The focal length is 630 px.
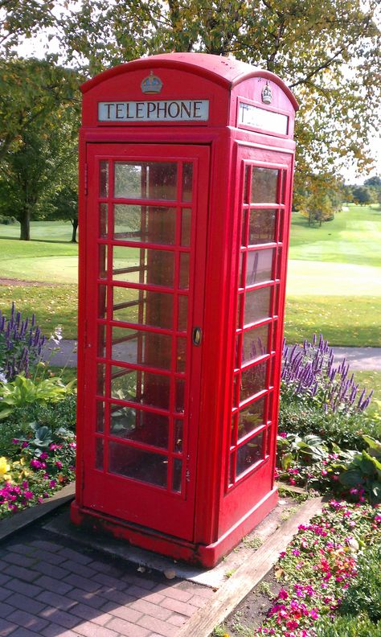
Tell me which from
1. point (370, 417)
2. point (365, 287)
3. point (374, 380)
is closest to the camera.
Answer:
point (370, 417)

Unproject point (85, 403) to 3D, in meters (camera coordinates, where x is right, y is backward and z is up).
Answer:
(-0.67, -3.98, -0.54)

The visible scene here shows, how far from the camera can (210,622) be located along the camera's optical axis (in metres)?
3.21

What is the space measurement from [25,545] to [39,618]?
2.31 ft

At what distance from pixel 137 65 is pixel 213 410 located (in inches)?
77.9

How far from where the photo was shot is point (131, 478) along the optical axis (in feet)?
12.8

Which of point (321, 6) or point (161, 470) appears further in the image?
point (321, 6)

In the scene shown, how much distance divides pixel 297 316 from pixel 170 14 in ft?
22.8

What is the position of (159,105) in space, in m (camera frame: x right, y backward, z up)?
(-0.17, -3.46, 1.17)

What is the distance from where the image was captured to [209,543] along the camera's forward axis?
3.71m

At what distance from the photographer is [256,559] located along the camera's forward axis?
376 centimetres

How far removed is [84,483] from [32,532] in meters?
0.45

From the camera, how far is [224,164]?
10.9 feet

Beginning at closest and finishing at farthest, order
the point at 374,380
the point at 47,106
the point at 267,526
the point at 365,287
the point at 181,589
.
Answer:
1. the point at 181,589
2. the point at 267,526
3. the point at 374,380
4. the point at 47,106
5. the point at 365,287

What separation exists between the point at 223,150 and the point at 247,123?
31 centimetres

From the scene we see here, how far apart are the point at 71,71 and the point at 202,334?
8423 millimetres

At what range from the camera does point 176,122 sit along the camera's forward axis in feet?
11.2

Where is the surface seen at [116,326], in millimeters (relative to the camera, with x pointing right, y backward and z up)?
(-448, -3822, -47)

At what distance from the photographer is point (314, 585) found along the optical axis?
3539mm

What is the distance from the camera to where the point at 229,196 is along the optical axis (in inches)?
132

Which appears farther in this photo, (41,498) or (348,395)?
(348,395)

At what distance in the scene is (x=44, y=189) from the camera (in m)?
32.0

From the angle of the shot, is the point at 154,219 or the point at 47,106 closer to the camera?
the point at 154,219
